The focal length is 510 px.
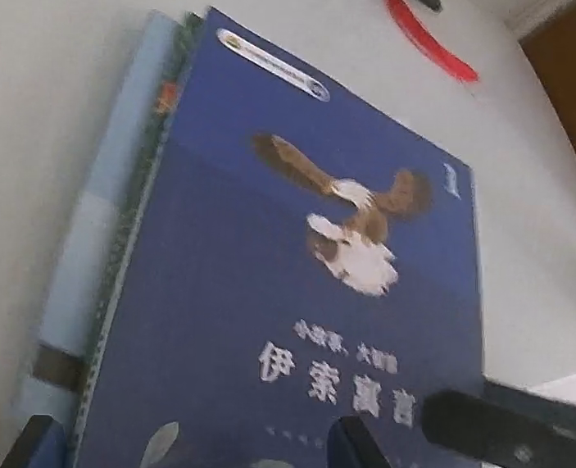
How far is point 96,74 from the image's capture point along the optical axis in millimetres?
180

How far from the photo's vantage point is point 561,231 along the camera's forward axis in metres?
0.40

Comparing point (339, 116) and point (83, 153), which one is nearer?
point (83, 153)

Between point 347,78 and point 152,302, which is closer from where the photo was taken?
point 152,302

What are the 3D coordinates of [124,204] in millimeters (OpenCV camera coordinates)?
(-50, -10, 151)

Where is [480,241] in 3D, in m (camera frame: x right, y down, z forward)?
(0.118, 0.002, 0.293)

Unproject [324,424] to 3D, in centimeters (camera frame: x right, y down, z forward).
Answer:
(1.3, 5.9, 14.9)

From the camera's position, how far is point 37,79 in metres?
0.16

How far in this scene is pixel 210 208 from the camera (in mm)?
159

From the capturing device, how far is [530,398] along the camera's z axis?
194 mm

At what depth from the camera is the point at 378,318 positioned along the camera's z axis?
183 millimetres

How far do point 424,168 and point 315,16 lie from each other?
0.12 meters

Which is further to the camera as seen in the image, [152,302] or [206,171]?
[206,171]

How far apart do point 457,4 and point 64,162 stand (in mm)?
505

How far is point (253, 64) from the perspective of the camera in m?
0.21

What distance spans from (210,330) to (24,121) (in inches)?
3.80

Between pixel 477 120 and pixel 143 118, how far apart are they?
287mm

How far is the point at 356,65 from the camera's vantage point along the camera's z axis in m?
0.29

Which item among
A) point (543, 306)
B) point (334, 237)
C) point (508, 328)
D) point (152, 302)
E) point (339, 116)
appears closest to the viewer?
point (152, 302)

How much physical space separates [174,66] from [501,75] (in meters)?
0.41

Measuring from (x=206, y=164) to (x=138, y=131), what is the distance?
2.7 cm

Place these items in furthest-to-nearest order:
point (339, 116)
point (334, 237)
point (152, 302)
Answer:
point (339, 116) → point (334, 237) → point (152, 302)

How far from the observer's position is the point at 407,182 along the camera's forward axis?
23.2 cm
